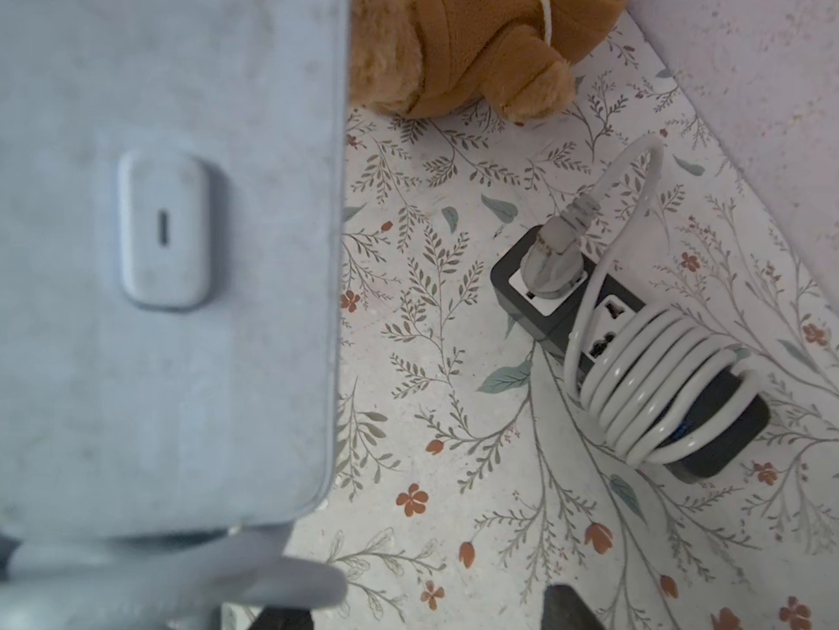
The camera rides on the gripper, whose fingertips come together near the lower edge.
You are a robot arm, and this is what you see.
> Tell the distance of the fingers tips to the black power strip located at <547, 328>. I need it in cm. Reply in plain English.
That's about 19.0 centimeters.
